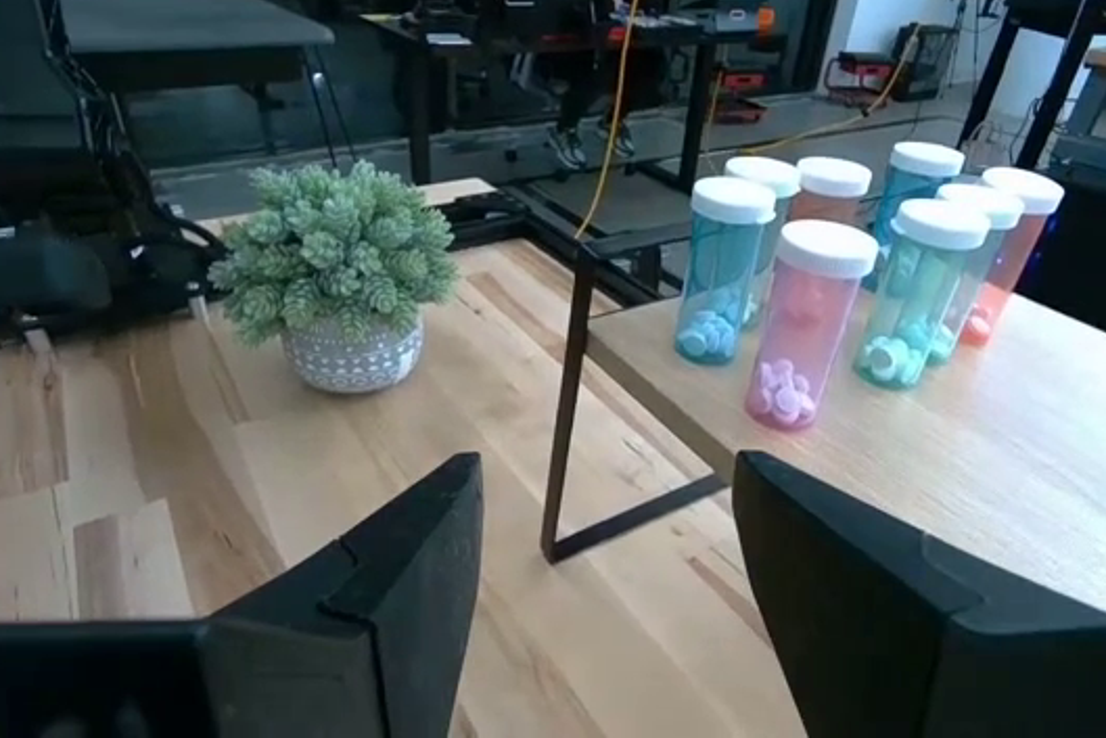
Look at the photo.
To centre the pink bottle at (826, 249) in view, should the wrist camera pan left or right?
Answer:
right
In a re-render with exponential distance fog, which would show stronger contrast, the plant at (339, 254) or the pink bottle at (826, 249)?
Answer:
the pink bottle
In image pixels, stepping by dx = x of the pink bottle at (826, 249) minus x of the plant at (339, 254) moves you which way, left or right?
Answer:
right
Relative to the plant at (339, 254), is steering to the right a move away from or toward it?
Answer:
away from
